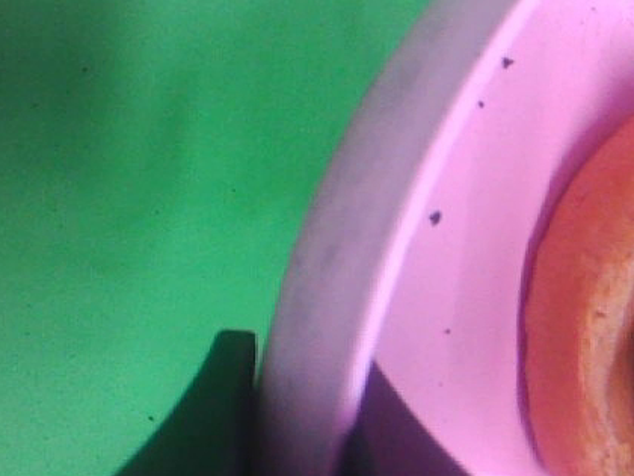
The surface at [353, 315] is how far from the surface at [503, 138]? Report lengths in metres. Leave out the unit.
0.077
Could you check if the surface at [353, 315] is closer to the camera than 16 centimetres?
Yes
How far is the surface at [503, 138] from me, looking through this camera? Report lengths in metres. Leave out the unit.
0.150
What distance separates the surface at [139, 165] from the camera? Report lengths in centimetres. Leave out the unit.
24.5
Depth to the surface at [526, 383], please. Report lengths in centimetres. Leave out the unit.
16.7
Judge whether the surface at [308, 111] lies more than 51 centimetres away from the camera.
No
